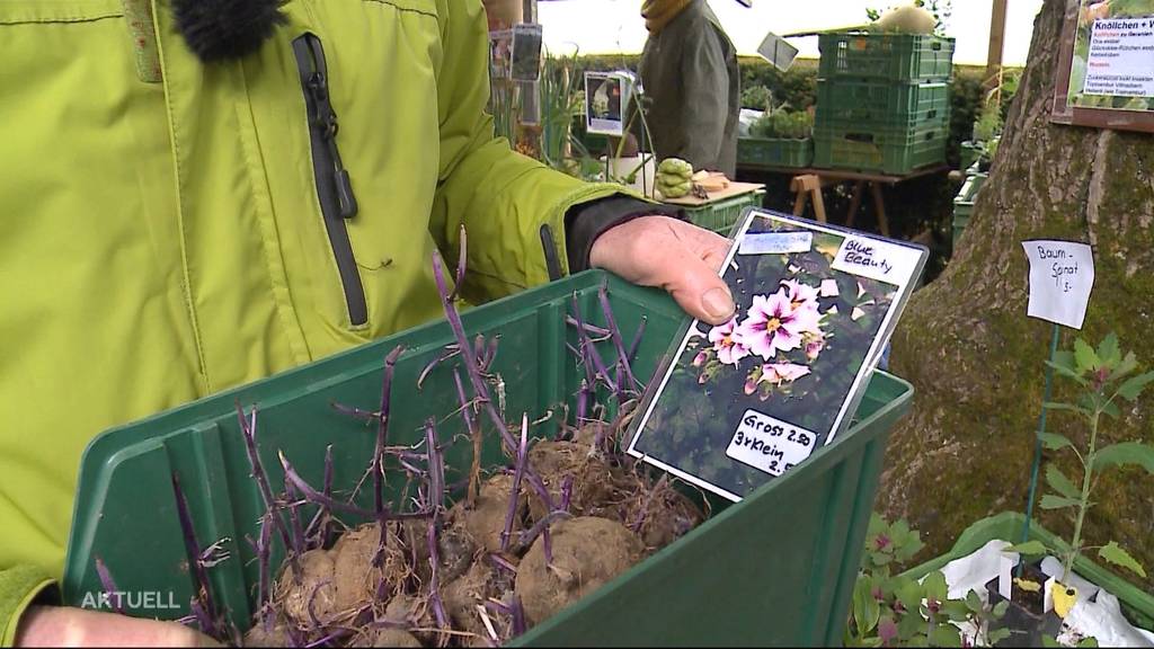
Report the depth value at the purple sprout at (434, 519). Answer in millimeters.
The purple sprout at (434, 519) sits about 767 millimeters away.
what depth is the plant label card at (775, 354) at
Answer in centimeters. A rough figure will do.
Looks like 79 centimeters.
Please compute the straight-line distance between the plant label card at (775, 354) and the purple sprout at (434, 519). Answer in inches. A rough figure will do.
Around 9 inches.
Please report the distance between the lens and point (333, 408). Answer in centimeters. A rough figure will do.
The depth is 79 centimeters.
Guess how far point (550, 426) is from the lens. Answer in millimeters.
I'd estimate 940 millimeters.
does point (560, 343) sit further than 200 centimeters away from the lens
No
